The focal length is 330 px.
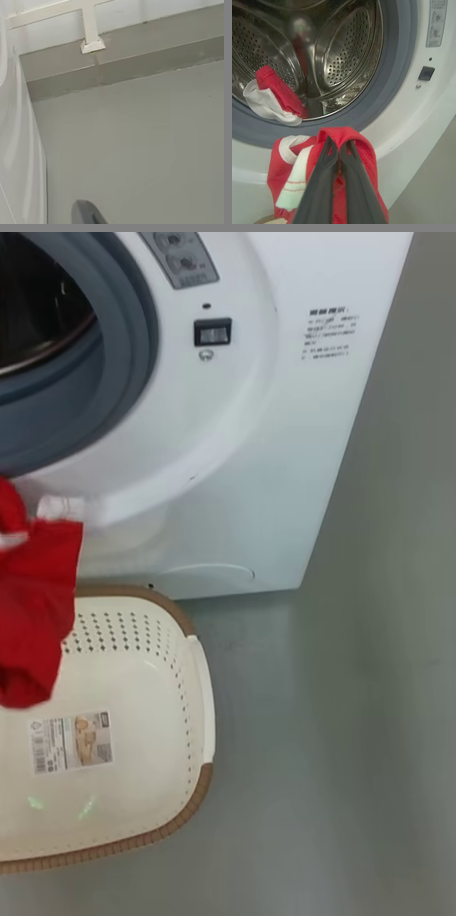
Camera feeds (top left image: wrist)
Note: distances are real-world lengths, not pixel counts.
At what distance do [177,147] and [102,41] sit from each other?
0.533 m

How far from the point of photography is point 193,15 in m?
1.291

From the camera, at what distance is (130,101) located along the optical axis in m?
1.022

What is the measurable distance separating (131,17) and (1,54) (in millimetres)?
871

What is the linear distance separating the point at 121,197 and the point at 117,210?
0.119 feet

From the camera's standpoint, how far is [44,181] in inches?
27.58

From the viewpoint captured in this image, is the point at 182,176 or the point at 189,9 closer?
the point at 182,176

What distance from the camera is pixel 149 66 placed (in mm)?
1123

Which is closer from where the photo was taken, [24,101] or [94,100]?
[24,101]

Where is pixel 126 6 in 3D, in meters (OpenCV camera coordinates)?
(0.036, -0.346, 1.283)

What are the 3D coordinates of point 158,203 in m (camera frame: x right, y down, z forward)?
(0.087, 0.172, 0.663)

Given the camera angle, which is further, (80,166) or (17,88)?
(80,166)

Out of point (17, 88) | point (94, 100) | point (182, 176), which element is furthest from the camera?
point (94, 100)

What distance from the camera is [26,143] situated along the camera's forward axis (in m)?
0.568

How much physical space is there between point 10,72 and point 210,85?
2.067ft

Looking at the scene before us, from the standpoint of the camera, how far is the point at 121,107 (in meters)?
0.999

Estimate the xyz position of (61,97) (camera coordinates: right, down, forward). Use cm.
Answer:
(-16.1, -4.9, 112.5)

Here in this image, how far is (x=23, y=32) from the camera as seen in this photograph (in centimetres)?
124.0

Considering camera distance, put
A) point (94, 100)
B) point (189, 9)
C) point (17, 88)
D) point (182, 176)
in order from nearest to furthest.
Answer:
point (17, 88) < point (182, 176) < point (94, 100) < point (189, 9)

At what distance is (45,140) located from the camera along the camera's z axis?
2.971 ft

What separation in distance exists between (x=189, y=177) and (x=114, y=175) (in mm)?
141

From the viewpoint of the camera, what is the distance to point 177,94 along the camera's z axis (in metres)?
1.006

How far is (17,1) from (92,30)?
0.864ft
